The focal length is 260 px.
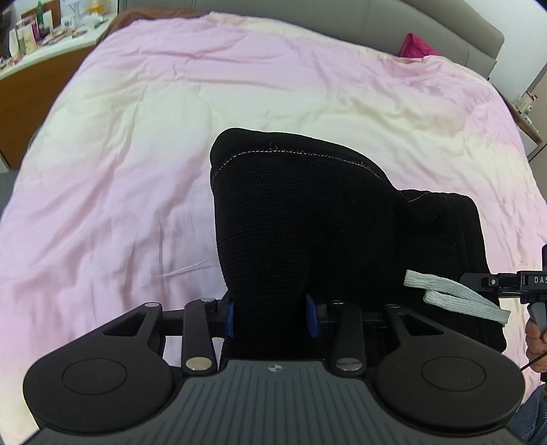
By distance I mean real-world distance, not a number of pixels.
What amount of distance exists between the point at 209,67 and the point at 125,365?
513mm

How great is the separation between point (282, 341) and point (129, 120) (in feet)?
1.191

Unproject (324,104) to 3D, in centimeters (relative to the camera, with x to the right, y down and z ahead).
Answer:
(8.9, -22.9, 43.2)

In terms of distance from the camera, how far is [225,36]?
47.2 cm

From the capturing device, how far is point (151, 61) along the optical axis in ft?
1.246

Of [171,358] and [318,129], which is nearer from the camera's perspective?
[171,358]

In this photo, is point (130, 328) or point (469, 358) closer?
point (469, 358)

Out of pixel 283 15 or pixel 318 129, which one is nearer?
pixel 318 129

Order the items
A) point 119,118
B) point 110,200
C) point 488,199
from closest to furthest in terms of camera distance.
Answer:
point 110,200, point 119,118, point 488,199

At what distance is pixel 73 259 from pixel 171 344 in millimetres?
134

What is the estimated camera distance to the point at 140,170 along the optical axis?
0.277 m

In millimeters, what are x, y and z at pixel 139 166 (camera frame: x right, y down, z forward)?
(-171, -77, 280)

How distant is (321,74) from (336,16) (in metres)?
0.488

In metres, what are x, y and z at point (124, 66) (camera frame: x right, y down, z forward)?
(-0.285, -0.302, 0.344)

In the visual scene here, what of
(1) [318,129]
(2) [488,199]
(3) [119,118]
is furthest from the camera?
(2) [488,199]

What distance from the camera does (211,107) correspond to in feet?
1.200

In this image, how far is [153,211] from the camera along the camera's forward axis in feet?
0.841

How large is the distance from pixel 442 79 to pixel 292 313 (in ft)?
2.776

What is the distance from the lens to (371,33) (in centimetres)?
71.8

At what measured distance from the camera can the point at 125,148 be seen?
28.8 centimetres

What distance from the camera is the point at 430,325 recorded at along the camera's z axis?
0.075 m

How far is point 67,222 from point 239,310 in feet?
0.764

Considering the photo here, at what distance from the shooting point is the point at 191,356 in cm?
6.4
